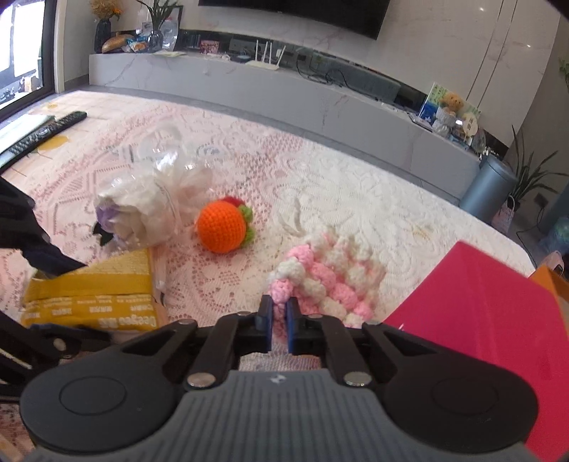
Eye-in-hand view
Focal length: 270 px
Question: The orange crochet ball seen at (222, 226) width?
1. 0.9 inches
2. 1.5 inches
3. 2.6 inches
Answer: 2

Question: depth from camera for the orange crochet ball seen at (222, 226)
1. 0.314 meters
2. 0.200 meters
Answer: 2

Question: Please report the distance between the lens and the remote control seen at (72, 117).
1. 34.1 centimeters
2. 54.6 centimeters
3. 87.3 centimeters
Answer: 1

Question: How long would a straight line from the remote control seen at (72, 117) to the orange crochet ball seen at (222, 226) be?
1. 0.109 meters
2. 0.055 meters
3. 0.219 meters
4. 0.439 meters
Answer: 4

